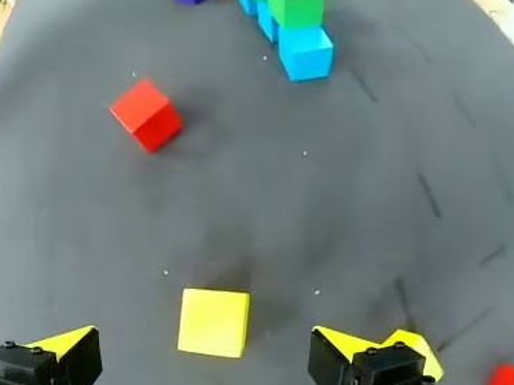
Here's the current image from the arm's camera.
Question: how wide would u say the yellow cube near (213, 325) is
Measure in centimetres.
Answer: 3.0 centimetres

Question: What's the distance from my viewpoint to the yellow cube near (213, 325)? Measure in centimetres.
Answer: 12.6 centimetres

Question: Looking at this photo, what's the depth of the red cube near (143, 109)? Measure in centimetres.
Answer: 16.0 centimetres

